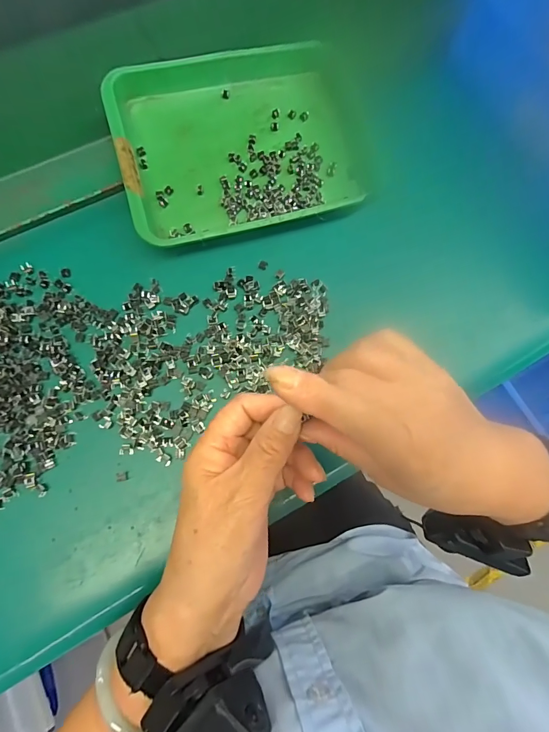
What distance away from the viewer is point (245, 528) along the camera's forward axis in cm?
19.6

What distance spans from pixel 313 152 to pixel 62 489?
0.345m

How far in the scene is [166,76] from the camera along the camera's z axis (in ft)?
1.119

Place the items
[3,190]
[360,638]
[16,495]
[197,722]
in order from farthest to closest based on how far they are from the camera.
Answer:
[3,190], [16,495], [360,638], [197,722]

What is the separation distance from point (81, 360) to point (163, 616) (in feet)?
0.607

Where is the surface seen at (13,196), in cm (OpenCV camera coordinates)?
(-21.6, -14.0, 32.0)

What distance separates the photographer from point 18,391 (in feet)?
0.922

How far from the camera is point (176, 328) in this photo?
30.5 cm

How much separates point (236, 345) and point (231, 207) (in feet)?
0.411

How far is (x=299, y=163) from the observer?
345mm

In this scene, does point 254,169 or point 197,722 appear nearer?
point 197,722

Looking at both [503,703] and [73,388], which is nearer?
[503,703]

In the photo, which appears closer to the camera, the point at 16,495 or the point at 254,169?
the point at 16,495

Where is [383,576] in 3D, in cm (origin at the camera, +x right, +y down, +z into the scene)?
(10.5, 20.3, 37.3)

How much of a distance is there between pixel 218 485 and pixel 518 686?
6.89 inches

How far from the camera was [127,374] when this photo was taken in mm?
291

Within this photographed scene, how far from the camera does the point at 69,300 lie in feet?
1.004

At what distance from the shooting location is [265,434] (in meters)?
0.213

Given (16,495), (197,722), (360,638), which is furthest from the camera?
(16,495)

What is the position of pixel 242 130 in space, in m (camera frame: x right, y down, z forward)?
(-0.029, -0.212, 0.348)

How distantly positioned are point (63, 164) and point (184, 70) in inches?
5.38

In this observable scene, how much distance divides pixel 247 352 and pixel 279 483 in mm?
101

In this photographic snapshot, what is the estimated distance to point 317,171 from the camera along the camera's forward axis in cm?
34.6
